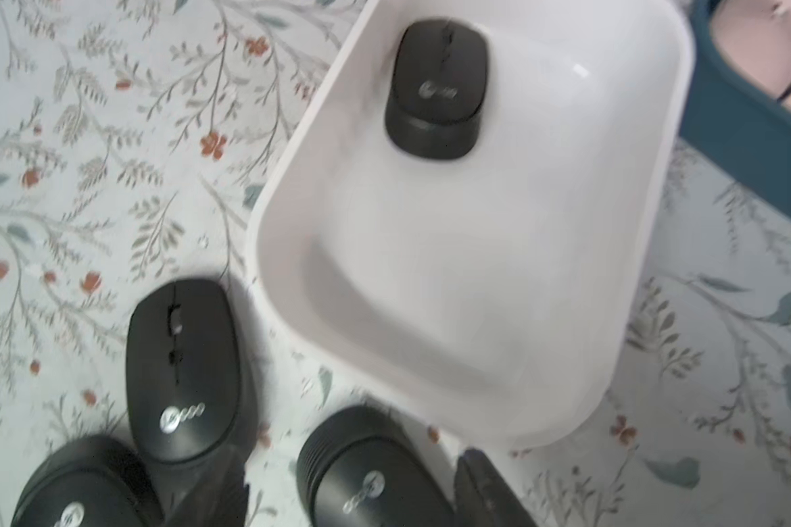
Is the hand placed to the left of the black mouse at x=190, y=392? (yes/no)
no
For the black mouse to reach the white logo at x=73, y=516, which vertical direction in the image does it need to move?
down
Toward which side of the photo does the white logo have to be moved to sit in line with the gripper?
right
